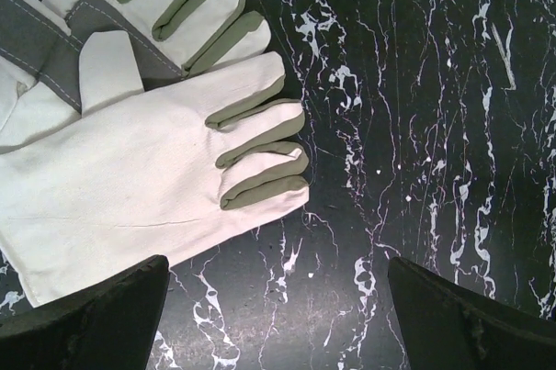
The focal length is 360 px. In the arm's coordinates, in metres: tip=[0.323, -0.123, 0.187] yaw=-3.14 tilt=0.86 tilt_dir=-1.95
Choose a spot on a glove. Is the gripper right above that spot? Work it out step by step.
Glove: at (179, 167)
Where the gripper would land: (202, 225)
Error right in the image ~ -0.018 m
Error up in the image ~ 0.047 m
Image right, in the arm's axes = (cos(yaw), sin(yaw)) = (cos(-3.14), sin(-3.14)) = (-1.000, -0.002)
Image up, in the arm's axes = (-sin(yaw), cos(yaw)) = (0.002, -1.000)
Move = error right * image right + error up * image up = -0.018 * (-1.000, -0.002) + 0.047 * (0.002, -1.000) = (0.018, -0.047) m
New position = tip + move = (0.323, -0.123) + (0.018, -0.047) = (0.341, -0.170) m
Length of the move = sqrt(0.018**2 + (-0.047)**2) = 0.050 m
Lined up (within 0.02 m)? 0.050 >= 0.02, so no
